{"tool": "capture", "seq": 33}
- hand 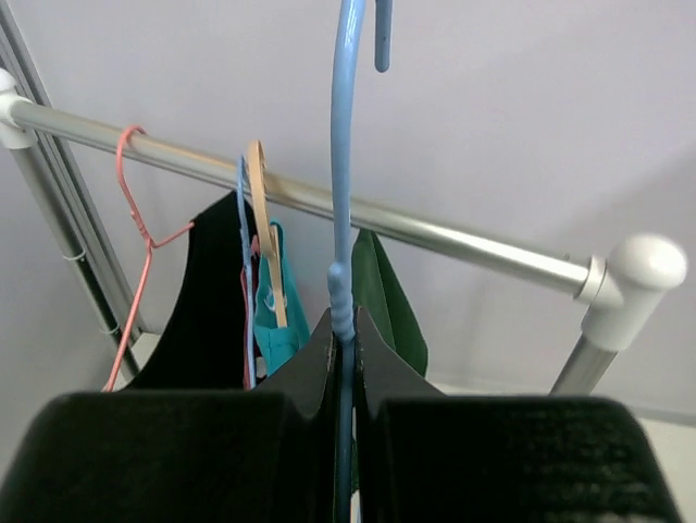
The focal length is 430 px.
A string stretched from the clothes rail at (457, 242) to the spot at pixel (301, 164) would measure 38.1 cm.
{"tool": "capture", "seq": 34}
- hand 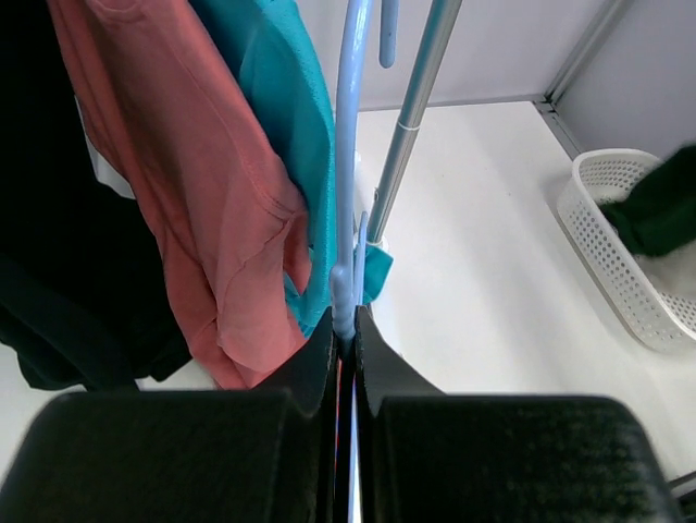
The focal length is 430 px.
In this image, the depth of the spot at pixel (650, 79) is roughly 76.6 cm.
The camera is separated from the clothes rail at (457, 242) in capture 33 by 23.1 cm.
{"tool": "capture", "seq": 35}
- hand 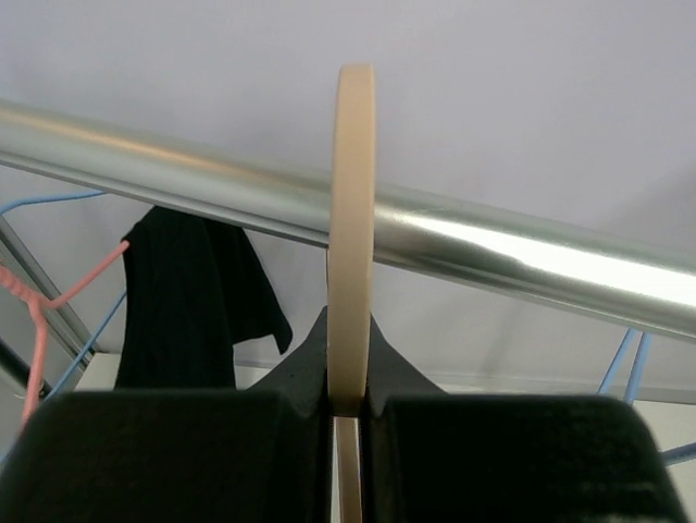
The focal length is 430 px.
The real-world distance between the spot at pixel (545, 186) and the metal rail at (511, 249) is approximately 37.0 cm.
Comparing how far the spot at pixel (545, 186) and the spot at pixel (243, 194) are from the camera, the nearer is the spot at pixel (243, 194).
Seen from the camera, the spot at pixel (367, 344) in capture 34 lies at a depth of 10.8 cm.
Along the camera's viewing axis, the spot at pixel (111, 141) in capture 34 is 48.1 cm out.
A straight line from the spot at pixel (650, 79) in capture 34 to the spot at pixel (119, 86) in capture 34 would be 86.5 cm long.
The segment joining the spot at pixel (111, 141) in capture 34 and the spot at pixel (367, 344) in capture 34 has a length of 49.2 cm.
